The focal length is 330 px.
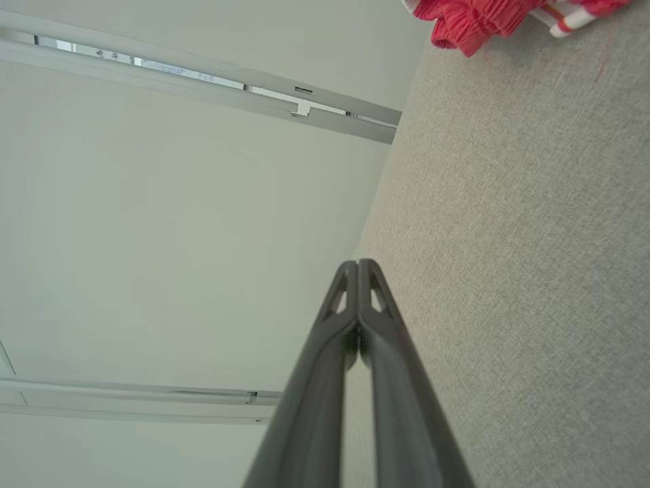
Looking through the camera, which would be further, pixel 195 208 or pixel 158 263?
pixel 158 263

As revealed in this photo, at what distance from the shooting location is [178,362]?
1132 millimetres

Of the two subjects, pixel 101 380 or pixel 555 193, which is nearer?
pixel 555 193

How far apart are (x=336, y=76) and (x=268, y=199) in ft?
1.050

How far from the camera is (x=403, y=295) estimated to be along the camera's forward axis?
1.013 feet

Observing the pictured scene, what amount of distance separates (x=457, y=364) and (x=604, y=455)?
0.096 m

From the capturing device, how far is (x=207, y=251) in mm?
900

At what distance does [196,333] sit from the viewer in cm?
106.4

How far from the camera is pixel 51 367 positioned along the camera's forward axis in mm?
1116

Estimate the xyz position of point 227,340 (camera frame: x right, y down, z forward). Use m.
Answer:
(-0.313, 0.310, 1.087)

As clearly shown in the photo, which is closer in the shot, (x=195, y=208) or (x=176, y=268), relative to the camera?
(x=195, y=208)

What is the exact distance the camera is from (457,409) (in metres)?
0.215

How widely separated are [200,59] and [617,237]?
73.7cm

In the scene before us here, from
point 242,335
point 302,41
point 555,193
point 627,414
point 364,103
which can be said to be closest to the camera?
point 627,414

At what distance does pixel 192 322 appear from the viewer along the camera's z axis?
1039 mm

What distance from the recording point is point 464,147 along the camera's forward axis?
0.810ft

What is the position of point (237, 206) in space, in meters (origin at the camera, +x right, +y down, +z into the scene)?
(-0.216, -0.092, 0.834)

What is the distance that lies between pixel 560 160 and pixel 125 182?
861 millimetres

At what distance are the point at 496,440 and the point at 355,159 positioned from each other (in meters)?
0.674

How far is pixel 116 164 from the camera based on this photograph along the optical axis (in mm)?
765

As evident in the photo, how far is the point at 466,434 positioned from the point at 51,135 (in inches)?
36.15

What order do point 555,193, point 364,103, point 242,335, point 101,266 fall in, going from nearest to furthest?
point 555,193, point 364,103, point 101,266, point 242,335

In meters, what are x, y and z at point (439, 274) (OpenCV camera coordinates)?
(0.088, 0.024, 0.254)
